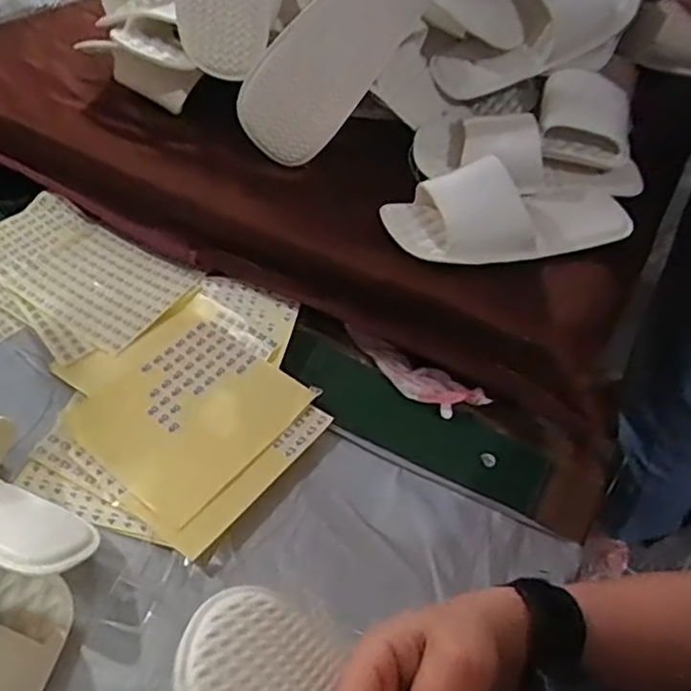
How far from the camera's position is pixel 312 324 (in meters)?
0.658

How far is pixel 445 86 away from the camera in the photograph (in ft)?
2.281

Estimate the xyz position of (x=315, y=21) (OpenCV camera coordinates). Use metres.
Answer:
(-0.029, -0.317, 0.628)

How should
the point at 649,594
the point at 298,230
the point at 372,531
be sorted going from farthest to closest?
1. the point at 298,230
2. the point at 372,531
3. the point at 649,594

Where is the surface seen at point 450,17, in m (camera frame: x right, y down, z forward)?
(0.106, -0.332, 0.651)

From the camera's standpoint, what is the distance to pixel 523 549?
1.692 feet

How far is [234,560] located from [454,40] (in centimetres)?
56.2

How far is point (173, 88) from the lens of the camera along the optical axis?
69.6cm

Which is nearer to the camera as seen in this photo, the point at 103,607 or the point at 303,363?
the point at 103,607

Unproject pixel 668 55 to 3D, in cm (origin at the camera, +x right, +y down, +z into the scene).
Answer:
(34.2, -30.7, 68.0)

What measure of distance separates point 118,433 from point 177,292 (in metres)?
0.175

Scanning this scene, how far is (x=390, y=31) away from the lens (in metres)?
0.661

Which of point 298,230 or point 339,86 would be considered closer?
point 298,230

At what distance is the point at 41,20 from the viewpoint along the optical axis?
2.847 ft

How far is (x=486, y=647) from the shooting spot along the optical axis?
1.050 ft

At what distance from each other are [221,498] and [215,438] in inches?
2.30

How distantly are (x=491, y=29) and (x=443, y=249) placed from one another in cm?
27.4

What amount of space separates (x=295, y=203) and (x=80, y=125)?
0.278m

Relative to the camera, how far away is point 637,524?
1.071 metres

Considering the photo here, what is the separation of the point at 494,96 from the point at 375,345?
322 mm

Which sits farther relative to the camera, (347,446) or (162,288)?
(162,288)

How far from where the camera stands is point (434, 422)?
58.6 centimetres

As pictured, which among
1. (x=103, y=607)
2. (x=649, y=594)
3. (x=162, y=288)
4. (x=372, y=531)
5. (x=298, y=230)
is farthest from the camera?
(x=162, y=288)
